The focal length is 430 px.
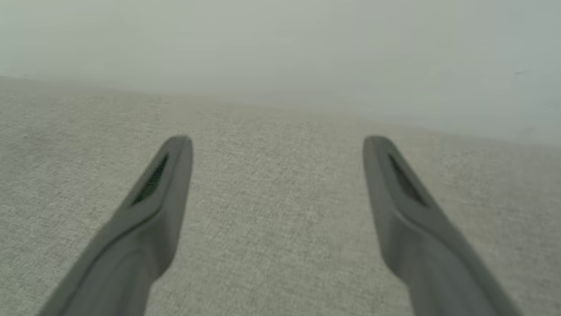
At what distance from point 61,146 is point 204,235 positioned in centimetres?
15.6

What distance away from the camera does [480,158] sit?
0.914 feet

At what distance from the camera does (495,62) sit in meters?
0.425

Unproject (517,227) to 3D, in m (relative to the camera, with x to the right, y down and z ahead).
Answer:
(0.121, 0.035, 0.221)

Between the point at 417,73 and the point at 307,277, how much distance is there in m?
0.328

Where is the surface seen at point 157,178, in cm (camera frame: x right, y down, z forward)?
(-2.7, 0.4, 9.4)

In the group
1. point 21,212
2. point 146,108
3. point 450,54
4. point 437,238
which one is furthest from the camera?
point 450,54

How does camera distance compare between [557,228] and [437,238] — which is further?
[557,228]

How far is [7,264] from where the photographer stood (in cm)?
21.6

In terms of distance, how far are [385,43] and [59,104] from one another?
330 mm

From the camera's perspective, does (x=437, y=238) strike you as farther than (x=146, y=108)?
No

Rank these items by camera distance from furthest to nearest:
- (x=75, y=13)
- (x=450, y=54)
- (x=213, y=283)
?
(x=75, y=13), (x=450, y=54), (x=213, y=283)

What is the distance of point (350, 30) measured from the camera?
458 millimetres

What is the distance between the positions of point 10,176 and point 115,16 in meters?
0.348

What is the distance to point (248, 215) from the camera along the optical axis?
237 millimetres

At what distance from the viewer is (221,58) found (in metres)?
0.537

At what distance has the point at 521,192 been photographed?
0.245m

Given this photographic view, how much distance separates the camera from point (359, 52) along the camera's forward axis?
47.0 centimetres

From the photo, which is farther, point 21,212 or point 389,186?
point 21,212

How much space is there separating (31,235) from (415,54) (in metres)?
0.385

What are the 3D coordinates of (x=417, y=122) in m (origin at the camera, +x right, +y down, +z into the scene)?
(0.157, -0.042, 0.492)

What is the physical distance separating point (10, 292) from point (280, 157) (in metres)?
0.165

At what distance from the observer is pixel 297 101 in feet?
1.747
